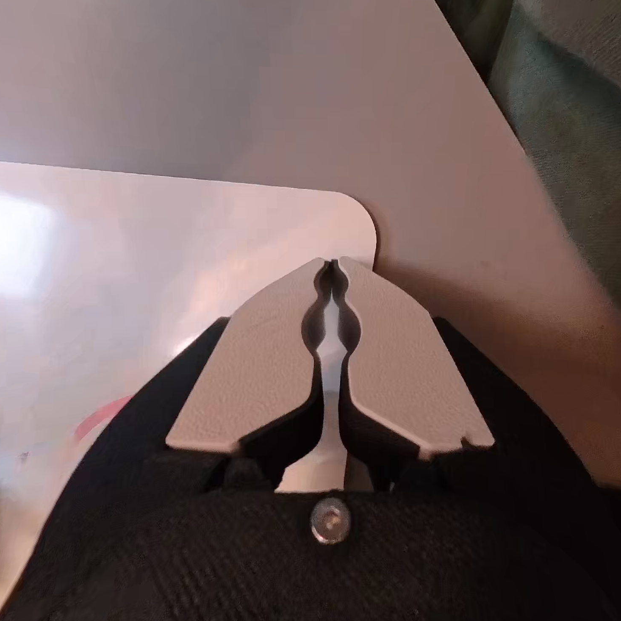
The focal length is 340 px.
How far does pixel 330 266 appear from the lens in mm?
129

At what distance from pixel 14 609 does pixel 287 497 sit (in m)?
0.04

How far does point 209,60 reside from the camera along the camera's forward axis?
16.0 centimetres

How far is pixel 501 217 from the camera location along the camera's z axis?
13.3cm

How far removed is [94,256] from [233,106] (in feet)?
0.32

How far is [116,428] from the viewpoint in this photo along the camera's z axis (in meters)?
0.07

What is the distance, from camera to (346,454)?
0.484ft

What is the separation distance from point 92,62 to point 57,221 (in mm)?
83

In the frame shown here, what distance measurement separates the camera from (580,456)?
12.8 centimetres

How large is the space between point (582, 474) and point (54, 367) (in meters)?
0.21

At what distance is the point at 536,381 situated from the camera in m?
0.13

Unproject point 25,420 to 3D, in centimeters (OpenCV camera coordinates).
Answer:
(-13.6, 5.2, 18.0)

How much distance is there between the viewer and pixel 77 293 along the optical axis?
0.572 feet

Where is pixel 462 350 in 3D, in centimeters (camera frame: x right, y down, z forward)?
(3.9, 0.9, 8.4)

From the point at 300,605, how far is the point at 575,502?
0.05 metres

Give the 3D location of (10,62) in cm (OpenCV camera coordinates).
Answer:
(-15.7, -13.2, 18.3)

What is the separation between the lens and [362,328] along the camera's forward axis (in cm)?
9.2
